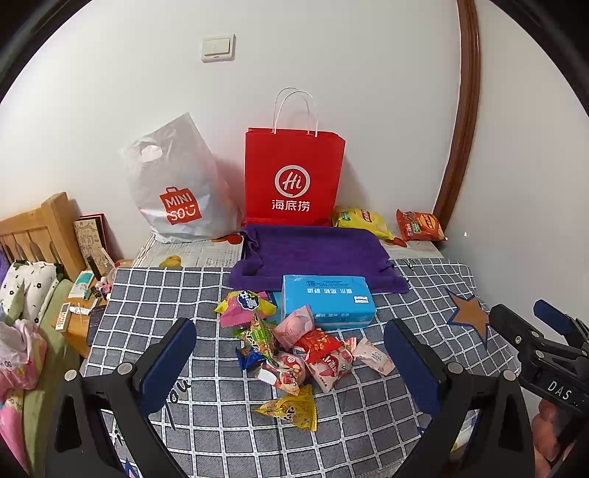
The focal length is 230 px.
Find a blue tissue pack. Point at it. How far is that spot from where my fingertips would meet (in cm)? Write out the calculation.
Where the fingertips would meet: at (289, 314), depth ≈ 13.1 cm
Blue tissue pack: at (340, 301), depth ≈ 36.0 cm
Forward = object depth - fingertip depth = 36.0 - 13.1 = 22.9 cm
Right of the fingertips ≈ 8.3 cm
Down from the fingertips ≈ 4.1 cm
Distance = √(forward² + right² + down²) = √(22.9² + 8.3² + 4.1²) = 24.7 cm
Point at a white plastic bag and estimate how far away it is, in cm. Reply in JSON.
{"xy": [179, 191], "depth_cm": 45.4}
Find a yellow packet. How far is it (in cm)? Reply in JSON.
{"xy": [297, 410], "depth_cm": 22.5}
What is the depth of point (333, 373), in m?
0.292
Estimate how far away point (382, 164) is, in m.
0.628
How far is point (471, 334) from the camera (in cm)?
35.4
